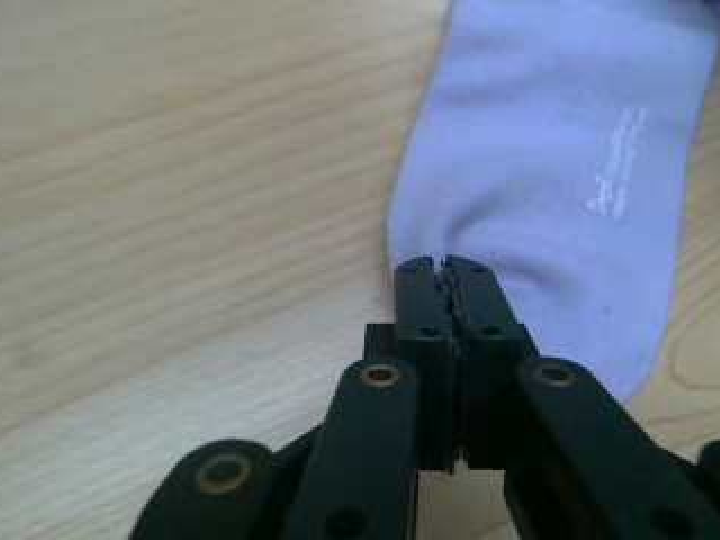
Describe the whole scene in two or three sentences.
A black robotic gripper reaches in from the bottom of the view with its two fingers close together. Its tips are at the edge of a lavender sock with pale lettering on it. The sock lies on a light wooden surface with visible grain.
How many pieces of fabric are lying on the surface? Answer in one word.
One
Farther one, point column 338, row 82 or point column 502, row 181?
point column 338, row 82
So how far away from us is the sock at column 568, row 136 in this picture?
approx. 134mm
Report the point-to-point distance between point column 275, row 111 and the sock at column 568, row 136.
approx. 87mm
